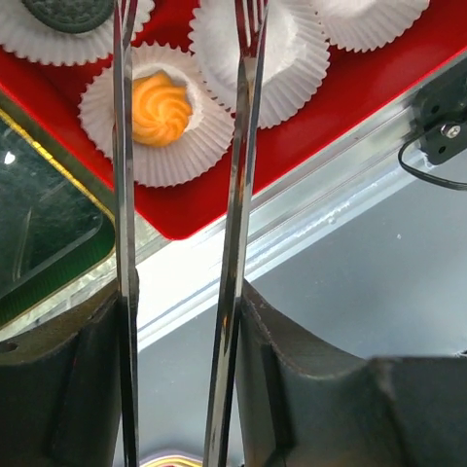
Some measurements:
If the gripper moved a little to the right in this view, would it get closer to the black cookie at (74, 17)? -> no
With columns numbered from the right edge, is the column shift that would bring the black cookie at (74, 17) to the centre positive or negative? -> negative
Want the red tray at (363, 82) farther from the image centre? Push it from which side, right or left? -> left
